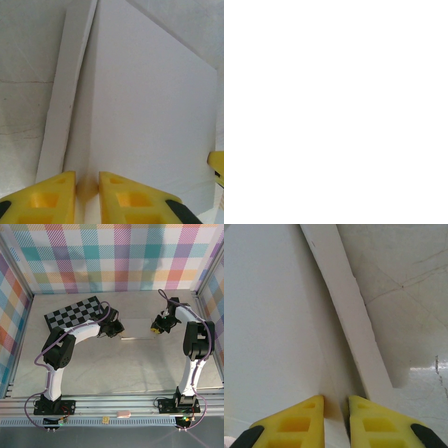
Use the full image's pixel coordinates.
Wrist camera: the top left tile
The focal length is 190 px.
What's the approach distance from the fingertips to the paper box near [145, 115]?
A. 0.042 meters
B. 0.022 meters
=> A
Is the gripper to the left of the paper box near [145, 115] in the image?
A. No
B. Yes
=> B
